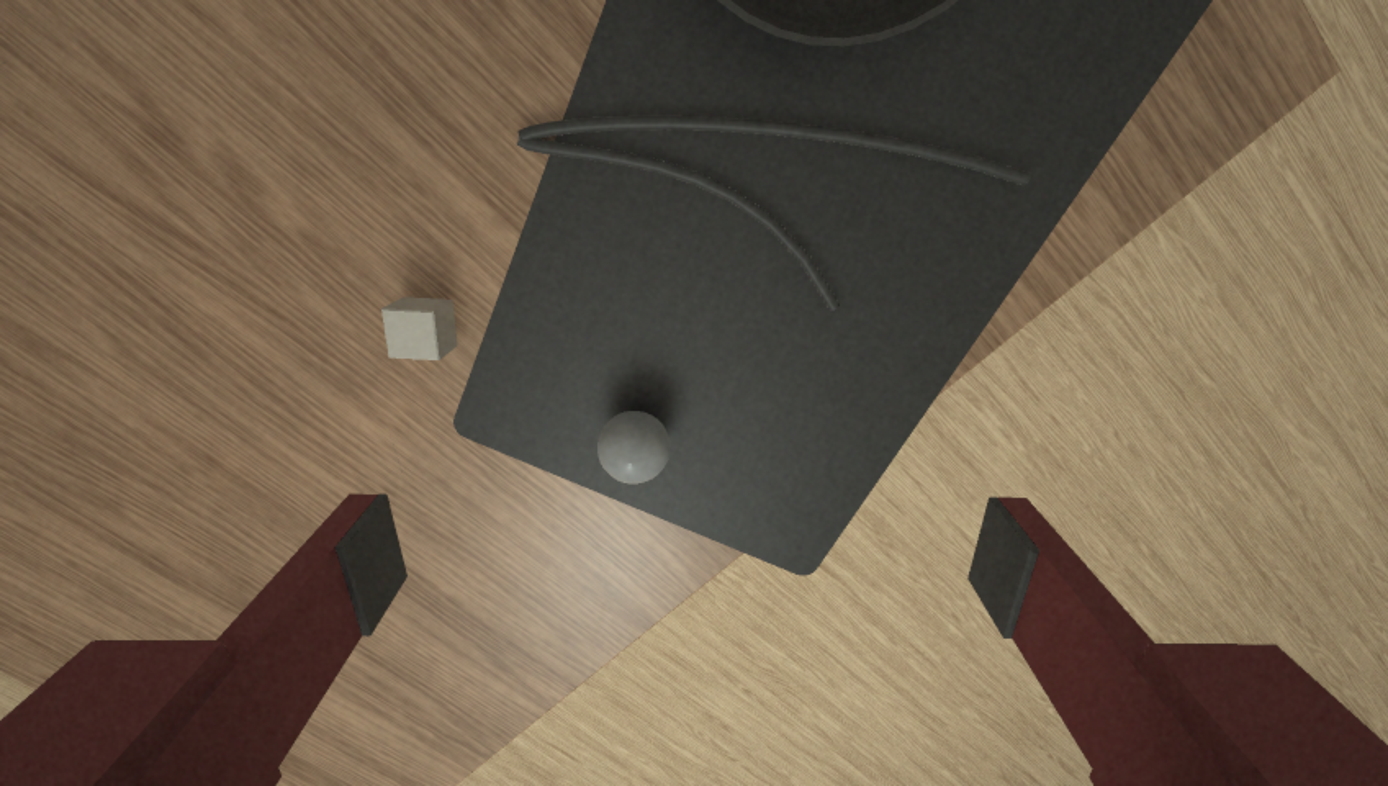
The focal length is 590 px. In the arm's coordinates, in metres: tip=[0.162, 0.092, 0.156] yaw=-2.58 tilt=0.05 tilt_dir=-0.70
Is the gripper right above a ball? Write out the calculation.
Ball: pixel (634, 447)
Going straight down, the gripper lands at: (697, 272)
Offset right in the picture ≈ -0.034 m
Offset up in the picture ≈ -0.090 m
Picture right, in the arm's axes = (cos(yaw), sin(yaw)) = (cos(-2.58), sin(-2.58)) = (-0.846, -0.533)
Picture up, in the arm's axes = (-sin(yaw), cos(yaw)) = (0.533, -0.846)
Move = offset right × picture right + offset up × picture up = -0.034 × (-0.846, -0.533) + (-0.090) × (0.533, -0.846) = (-0.019, 0.094) m
Goal = tip + move = (0.162, 0.092) + (-0.019, 0.094) = (0.143, 0.186) m
Distance to move = √((-0.019)² + 0.094²) = 0.096 m
Lined up (within 0.02 m)? 0.096 ≥ 0.02, so no
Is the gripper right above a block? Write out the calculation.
Block: pixel (419, 328)
Going straight down, the gripper lands at: (697, 272)
Offset right in the picture ≈ -0.149 m
Offset up in the picture ≈ -0.026 m
Picture right, in the arm's axes = (cos(yaw), sin(yaw)) = (cos(-2.58), sin(-2.58)) = (-0.846, -0.533)
Picture up, in the arm's axes = (-sin(yaw), cos(yaw)) = (0.533, -0.846)
Move = offset right × picture right + offset up × picture up = -0.149 × (-0.846, -0.533) + (-0.026) × (0.533, -0.846) = (0.112, 0.101) m
Goal = tip + move = (0.162, 0.092) + (0.112, 0.101) = (0.274, 0.193) m
Distance to move = √(0.112² + 0.101²) = 0.151 m
Lined up (within 0.02 m)? 0.151 ≥ 0.02, so no
